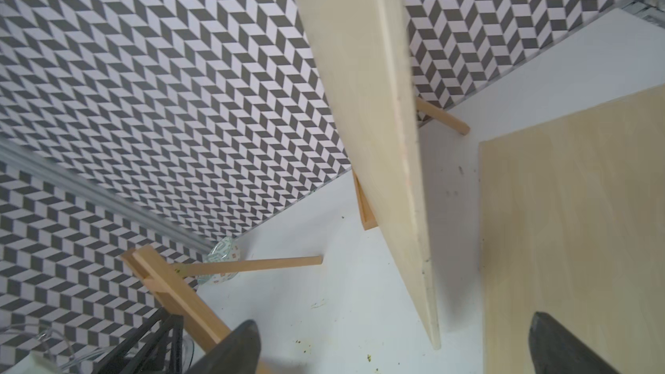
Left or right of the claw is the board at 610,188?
Right, that's it.
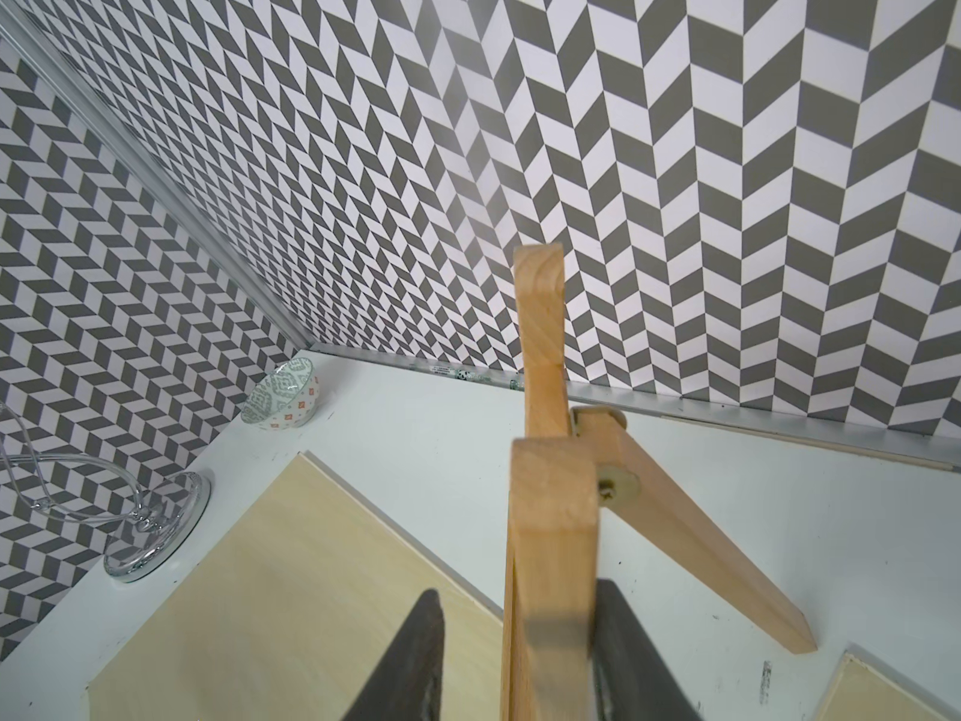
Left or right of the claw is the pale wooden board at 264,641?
Left, that's it.
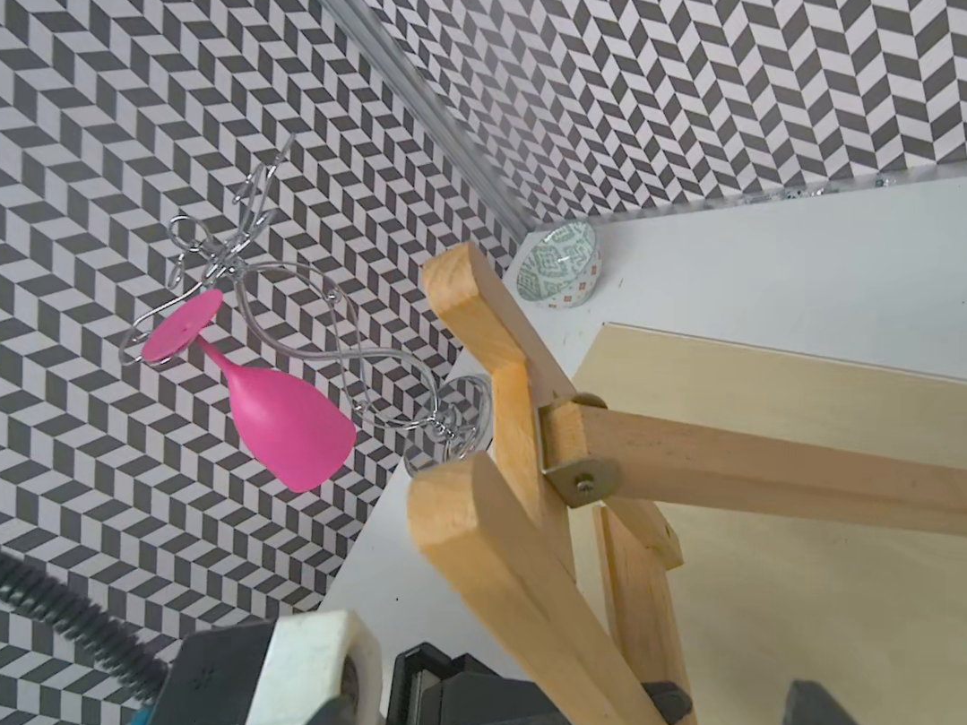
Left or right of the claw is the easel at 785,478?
Right, that's it.
